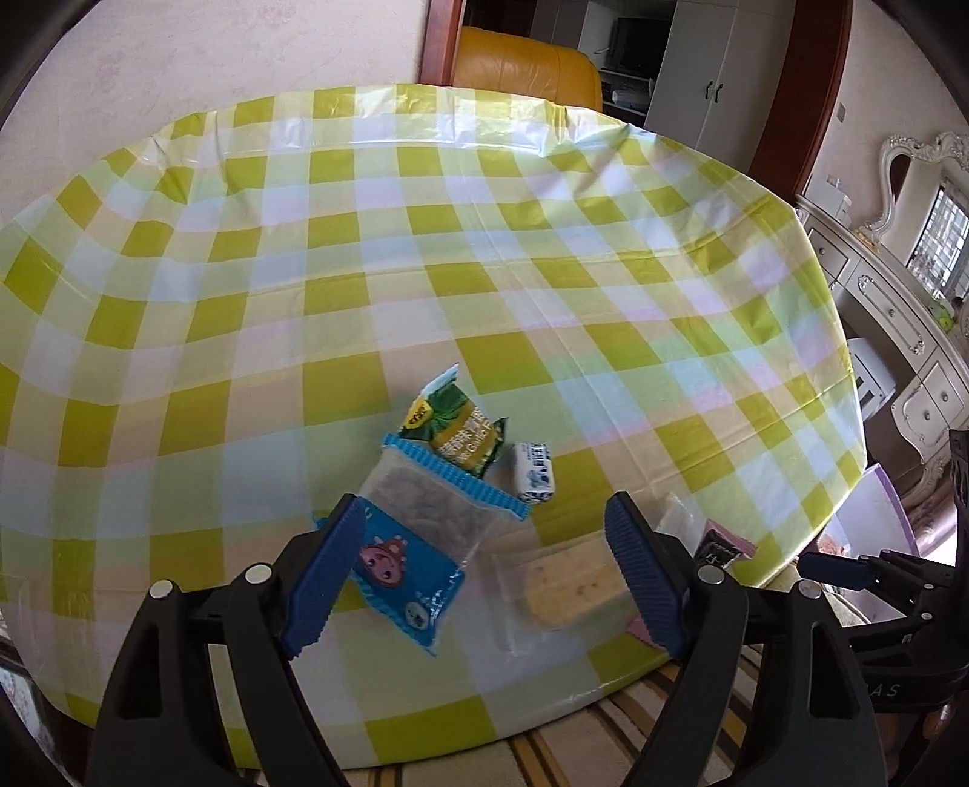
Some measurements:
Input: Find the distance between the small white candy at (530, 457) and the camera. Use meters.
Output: ~0.202 meters.
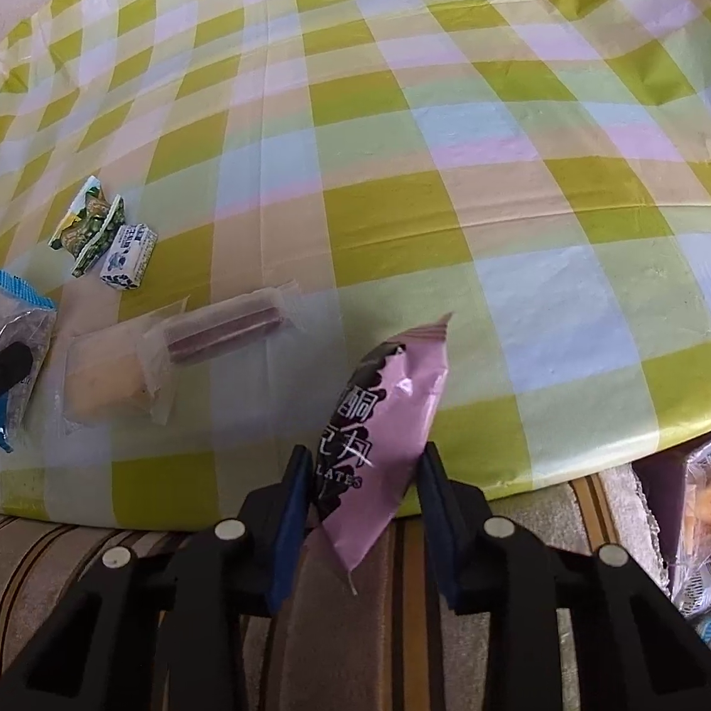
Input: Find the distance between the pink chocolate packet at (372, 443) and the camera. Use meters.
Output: ~0.107 meters.
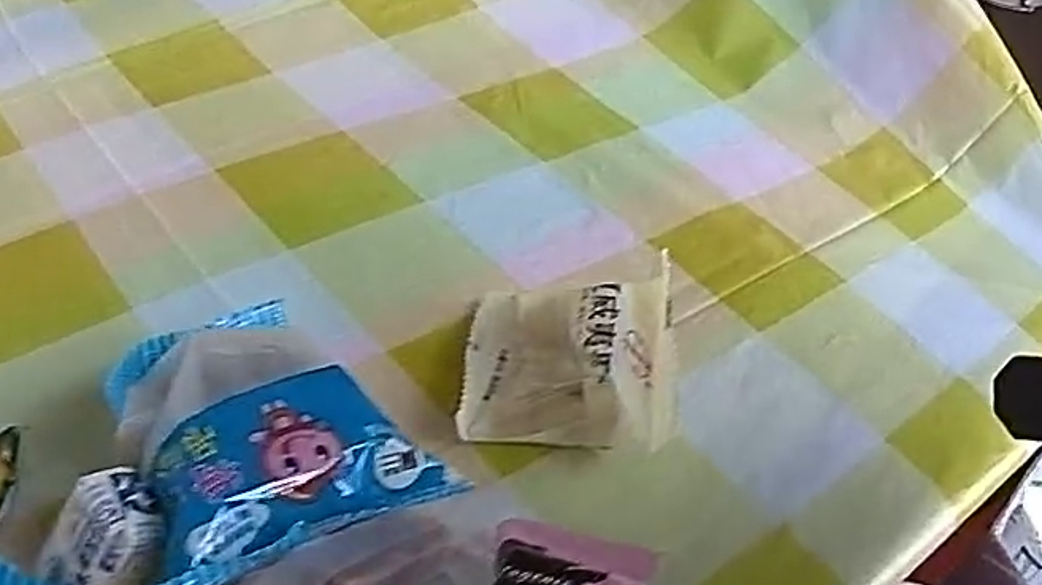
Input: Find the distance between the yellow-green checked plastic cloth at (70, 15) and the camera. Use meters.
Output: ~0.418 meters.
